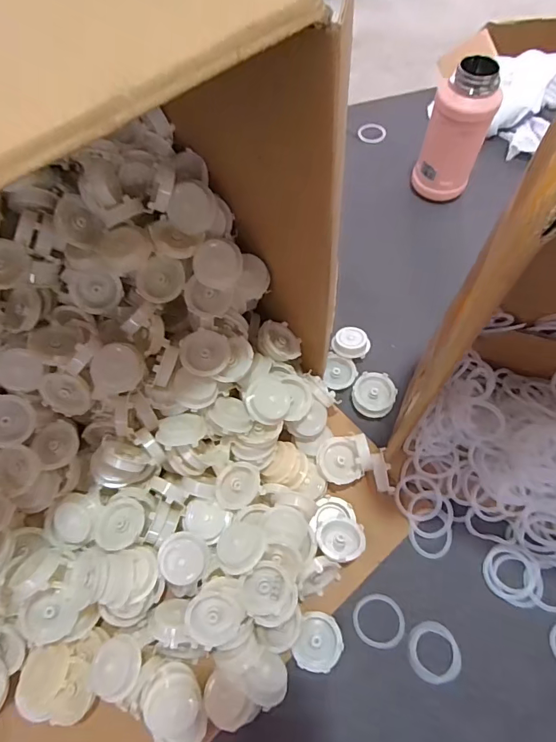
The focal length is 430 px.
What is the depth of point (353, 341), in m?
0.64
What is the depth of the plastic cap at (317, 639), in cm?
49.1
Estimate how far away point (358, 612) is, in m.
0.50
